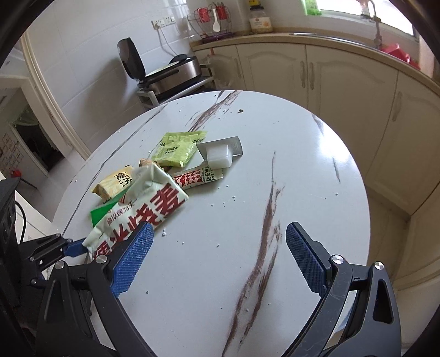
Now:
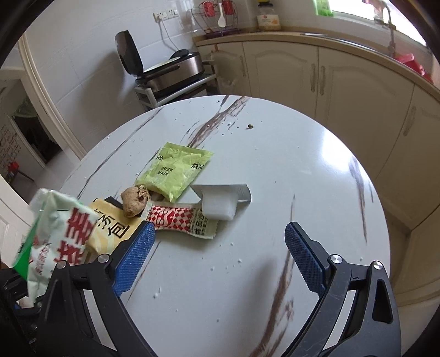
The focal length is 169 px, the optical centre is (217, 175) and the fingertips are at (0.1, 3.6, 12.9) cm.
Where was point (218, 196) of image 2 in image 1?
[219, 147]
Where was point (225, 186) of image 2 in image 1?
[223, 139]
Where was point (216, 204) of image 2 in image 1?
[218, 153]
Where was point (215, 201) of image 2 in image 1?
[217, 151]
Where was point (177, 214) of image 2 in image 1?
[188, 175]
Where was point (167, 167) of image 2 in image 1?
[172, 147]
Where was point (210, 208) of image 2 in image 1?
[214, 156]
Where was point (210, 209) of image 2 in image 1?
[214, 157]
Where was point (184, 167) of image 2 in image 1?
[186, 144]
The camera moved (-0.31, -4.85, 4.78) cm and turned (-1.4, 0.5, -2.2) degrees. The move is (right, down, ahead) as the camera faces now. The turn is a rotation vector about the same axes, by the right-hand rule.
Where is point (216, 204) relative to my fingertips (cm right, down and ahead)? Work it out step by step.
Match in image 1: (218, 153)
Lens distortion: small
With the camera's turn undone = (218, 153) rotated by (1.4, -0.5, 2.2) degrees = (217, 149)
Disparity in y = 149 - 204 = -55 px
Pixels from centre = 149 - 175 = -26 px
Depth = (focal length · move down - pixels from centre · move ahead) / disparity = (169 · (-4.85) - (-26) · 4.78) / (-55) = (-819.65 - (-124.28)) / (-55) = -695.37 / (-55) = 12.6 cm
Right of the camera = (x - centre x) · depth / focal length = (216 - 217) · 12.6 / 169 = -0.1 cm
Down from the camera = (y - centre y) · depth / focal length = (204 - 175) · 12.6 / 169 = 2.2 cm
Offset = (right, down, depth) - fingertips = (-0.1, 2.2, 12.6) - (0.1, 3.6, 12.9) = (-0.2, -1.4, -0.3) cm
Would the fingertips close on that exact spot? maybe
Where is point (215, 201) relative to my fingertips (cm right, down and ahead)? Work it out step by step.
Match in image 1: (217, 151)
Lens distortion: small
With the camera's turn undone = (217, 151) rotated by (1.4, -0.5, 2.2) degrees = (217, 147)
Disparity in y = 147 - 201 = -54 px
Pixels from centre = 147 - 175 = -28 px
Depth = (focal length · move down - pixels from centre · move ahead) / disparity = (169 · (-4.85) - (-28) · 4.78) / (-54) = (-819.65 - (-133.84)) / (-54) = -685.81 / (-54) = 12.7 cm
Right of the camera = (x - centre x) · depth / focal length = (215 - 217) · 12.7 / 169 = -0.2 cm
Down from the camera = (y - centre y) · depth / focal length = (201 - 175) · 12.7 / 169 = 2.0 cm
Offset = (right, down, depth) - fingertips = (-0.2, 2.0, 12.7) - (0.1, 3.6, 12.9) = (-0.3, -1.6, -0.2) cm
Would the fingertips close on that exact spot? maybe
